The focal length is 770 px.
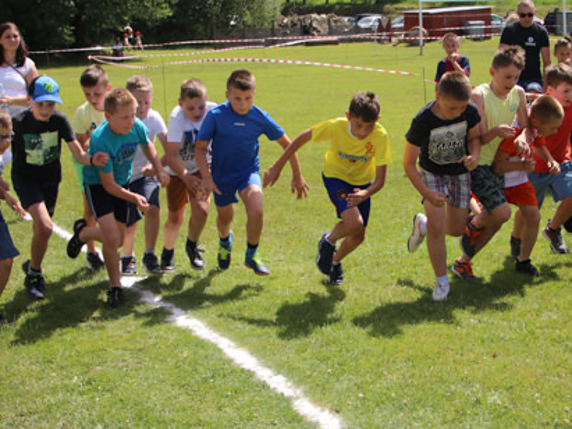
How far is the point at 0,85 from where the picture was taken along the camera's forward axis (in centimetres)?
895

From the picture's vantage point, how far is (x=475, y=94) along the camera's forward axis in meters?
6.63

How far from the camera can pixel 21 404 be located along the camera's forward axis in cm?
505

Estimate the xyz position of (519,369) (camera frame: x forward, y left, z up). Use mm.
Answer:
(4848, -1521, -1014)

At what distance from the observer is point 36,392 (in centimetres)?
519

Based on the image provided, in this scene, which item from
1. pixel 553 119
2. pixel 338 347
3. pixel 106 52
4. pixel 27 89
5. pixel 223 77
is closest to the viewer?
pixel 338 347

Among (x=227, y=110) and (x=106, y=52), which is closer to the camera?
(x=227, y=110)

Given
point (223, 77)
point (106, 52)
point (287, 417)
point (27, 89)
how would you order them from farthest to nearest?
1. point (106, 52)
2. point (223, 77)
3. point (27, 89)
4. point (287, 417)

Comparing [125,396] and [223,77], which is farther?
[223,77]

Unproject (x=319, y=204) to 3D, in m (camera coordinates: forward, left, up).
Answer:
(10.19, -0.46, 0.14)

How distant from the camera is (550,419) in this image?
165 inches

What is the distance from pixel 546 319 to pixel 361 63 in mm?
27081

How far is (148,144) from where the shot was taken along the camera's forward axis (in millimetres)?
7010

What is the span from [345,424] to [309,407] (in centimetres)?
32

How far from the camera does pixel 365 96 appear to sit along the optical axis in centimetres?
638

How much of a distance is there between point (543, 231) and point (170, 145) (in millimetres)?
3872

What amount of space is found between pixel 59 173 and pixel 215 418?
3.65 meters

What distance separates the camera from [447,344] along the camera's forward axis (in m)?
5.34

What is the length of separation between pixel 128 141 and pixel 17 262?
7.36 ft

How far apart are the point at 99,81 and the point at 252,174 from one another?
1.77 m

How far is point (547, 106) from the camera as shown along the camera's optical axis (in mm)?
6470

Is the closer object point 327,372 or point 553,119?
point 327,372

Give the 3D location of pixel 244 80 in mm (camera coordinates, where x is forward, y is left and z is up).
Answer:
(6878, 350, 1179)
